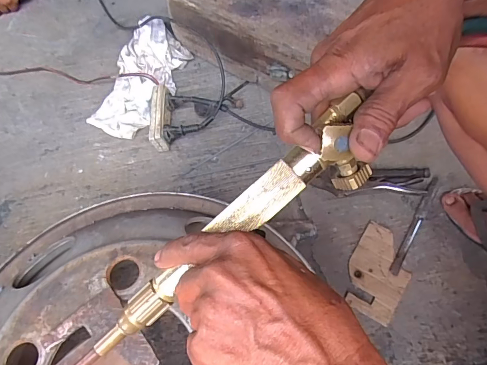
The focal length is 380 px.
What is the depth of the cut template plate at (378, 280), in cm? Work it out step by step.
Endpoints: (391, 231), (354, 309)
Physical size: about 13.7 cm
Size in the image = sqrt((391 - 354)^2 + (309 - 231)^2) = 86 px
Depth = focal length * physical size / size in the image = 380 * 13.7 / 86 = 60.5 cm
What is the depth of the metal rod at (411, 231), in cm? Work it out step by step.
Endpoints: (437, 177), (392, 274)
Physical size: about 17.9 cm
Size in the image = sqrt((437 - 392)^2 + (274 - 177)^2) = 107 px
Depth = focal length * physical size / size in the image = 380 * 17.9 / 107 = 63.6 cm
